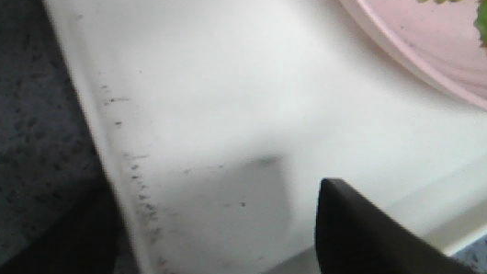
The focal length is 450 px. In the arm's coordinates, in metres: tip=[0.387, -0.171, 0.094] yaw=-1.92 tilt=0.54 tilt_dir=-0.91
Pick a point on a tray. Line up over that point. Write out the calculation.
Tray: at (231, 86)
Spot straight below the gripper: (201, 205)
Error right in the image ≈ 0.008 m
Error up in the image ≈ 0.034 m
Image right, in the arm's axes = (cos(yaw), sin(yaw)) = (cos(-1.92), sin(-1.92)) = (-0.342, -0.940)
Image up, in the arm's axes = (-sin(yaw), cos(yaw)) = (0.940, -0.342)
Move = error right × image right + error up × image up = 0.008 × (-0.342, -0.940) + 0.034 × (0.940, -0.342) = (0.029, -0.019) m
New position = tip + move = (0.387, -0.171) + (0.029, -0.019) = (0.416, -0.190) m
Length of the move = √(0.029² + (-0.019)²) = 0.035 m
Lined up to begin with (within 0.02 m)? 0.035 ≥ 0.02, so no
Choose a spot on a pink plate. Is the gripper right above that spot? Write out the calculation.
Pink plate: at (433, 38)
Spot straight below the gripper: (201, 205)
Error right in the image ≈ 0.077 m
Error up in the image ≈ 0.052 m
Image right, in the arm's axes = (cos(yaw), sin(yaw)) = (cos(-1.92), sin(-1.92)) = (-0.342, -0.940)
Image up, in the arm's axes = (-sin(yaw), cos(yaw)) = (0.940, -0.342)
Move = error right × image right + error up × image up = 0.077 × (-0.342, -0.940) + 0.052 × (0.940, -0.342) = (0.023, -0.090) m
New position = tip + move = (0.387, -0.171) + (0.023, -0.090) = (0.410, -0.261) m
Length of the move = √(0.023² + (-0.090)²) = 0.093 m
Lined up (within 0.02 m)? 0.093 ≥ 0.02, so no
